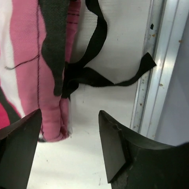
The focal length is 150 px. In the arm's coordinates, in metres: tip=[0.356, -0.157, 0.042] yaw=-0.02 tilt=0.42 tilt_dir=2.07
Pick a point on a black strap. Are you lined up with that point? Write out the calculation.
Black strap: pixel (100, 76)
Spot straight below the gripper: (77, 97)
Error right in the picture ≈ 0.023 m
Error up in the picture ≈ 0.028 m
Picture right, in the arm's axes = (cos(yaw), sin(yaw)) = (cos(-0.02), sin(-0.02)) = (1.000, -0.020)
Picture up, in the arm's axes = (-sin(yaw), cos(yaw)) = (0.020, 1.000)
Move = error right × picture right + error up × picture up = 0.023 × (1.000, -0.020) + 0.028 × (0.020, 1.000) = (0.024, 0.028) m
Target = tip + move = (0.356, -0.157) + (0.024, 0.028) = (0.380, -0.129) m
Distance to move = √(0.024² + 0.028²) = 0.037 m
Lined up (within 0.02 m)? 0.037 ≥ 0.02, so no
